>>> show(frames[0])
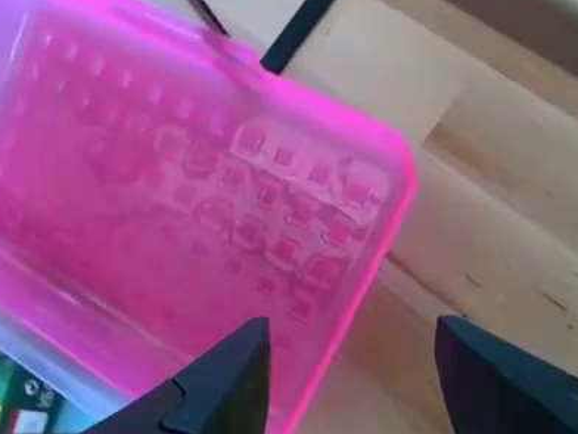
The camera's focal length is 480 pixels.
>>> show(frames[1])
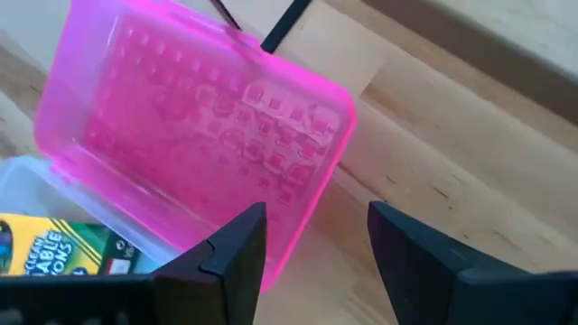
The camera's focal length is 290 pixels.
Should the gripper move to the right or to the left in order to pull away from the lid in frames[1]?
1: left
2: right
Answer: 2
